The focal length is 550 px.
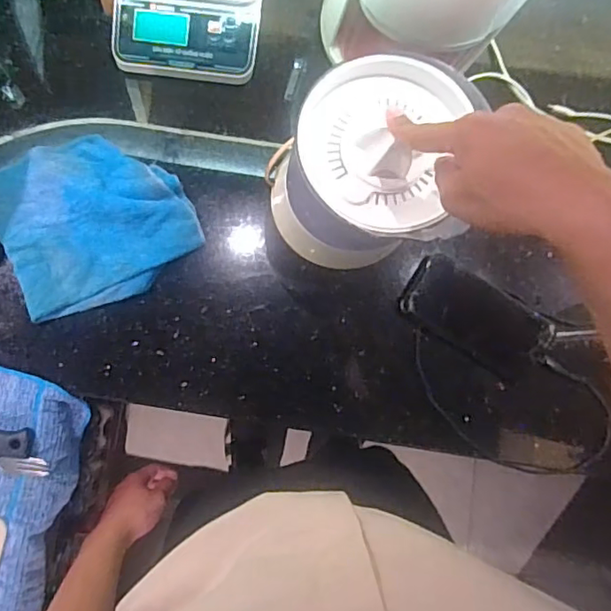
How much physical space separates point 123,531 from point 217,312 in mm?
256

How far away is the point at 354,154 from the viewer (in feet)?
1.548

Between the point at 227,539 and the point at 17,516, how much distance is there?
0.816ft

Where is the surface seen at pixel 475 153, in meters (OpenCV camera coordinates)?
(0.100, -0.095, 0.363)

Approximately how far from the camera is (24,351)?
545 millimetres

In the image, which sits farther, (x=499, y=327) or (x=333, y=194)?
(x=499, y=327)

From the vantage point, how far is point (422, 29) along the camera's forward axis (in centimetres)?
53.2

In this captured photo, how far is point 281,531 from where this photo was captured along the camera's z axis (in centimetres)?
41.5

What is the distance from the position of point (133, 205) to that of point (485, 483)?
1.226 meters

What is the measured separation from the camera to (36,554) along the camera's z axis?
548 millimetres

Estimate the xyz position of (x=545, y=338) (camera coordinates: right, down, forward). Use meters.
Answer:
(0.243, 0.034, 0.635)

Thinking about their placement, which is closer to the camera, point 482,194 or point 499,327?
point 482,194

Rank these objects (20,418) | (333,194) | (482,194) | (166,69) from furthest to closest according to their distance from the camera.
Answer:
(166,69) → (20,418) → (333,194) → (482,194)

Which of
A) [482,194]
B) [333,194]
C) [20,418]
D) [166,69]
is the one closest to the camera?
[482,194]

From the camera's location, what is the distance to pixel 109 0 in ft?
1.836

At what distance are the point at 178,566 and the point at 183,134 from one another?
0.673 metres

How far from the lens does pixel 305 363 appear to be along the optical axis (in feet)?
1.980

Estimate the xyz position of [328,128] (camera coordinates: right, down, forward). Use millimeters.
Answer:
(15, -150, 475)

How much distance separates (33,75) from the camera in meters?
0.727

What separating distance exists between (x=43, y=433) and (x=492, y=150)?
0.484 m

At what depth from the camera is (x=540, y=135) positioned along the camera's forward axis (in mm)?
349

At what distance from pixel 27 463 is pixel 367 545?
1.185ft

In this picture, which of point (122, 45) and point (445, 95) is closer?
point (445, 95)
